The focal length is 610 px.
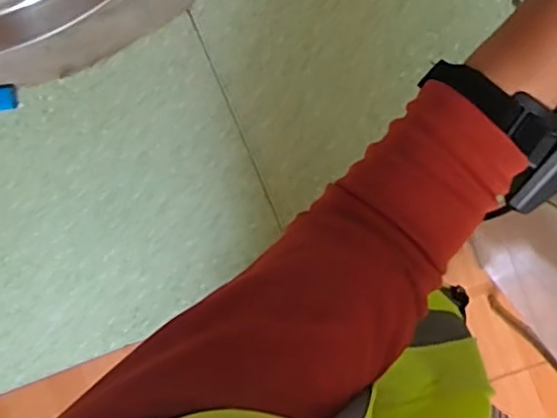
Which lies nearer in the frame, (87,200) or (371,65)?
(371,65)

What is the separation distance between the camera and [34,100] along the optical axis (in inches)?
25.18

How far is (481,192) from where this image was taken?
33.4cm

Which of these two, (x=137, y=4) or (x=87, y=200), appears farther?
(x=87, y=200)

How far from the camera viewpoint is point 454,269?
1.304 metres

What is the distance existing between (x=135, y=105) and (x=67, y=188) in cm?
11.9

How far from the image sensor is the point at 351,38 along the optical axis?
0.596m

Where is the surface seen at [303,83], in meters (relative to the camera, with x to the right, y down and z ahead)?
(0.026, -0.129, 0.613)

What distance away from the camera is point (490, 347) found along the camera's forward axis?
129.5 centimetres

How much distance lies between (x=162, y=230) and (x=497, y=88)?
421 mm

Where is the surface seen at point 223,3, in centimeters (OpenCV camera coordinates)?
(-5.5, -20.7, 59.6)

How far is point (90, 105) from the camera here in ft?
2.102

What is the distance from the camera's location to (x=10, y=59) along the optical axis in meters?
0.608

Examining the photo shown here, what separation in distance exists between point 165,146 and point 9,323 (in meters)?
0.268

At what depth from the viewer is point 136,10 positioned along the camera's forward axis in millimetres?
590

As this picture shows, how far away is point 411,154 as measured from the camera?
332 millimetres

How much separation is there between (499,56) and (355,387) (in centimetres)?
18.5

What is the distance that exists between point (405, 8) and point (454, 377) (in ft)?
1.155

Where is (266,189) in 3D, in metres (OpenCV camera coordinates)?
(-0.012, -0.022, 0.634)
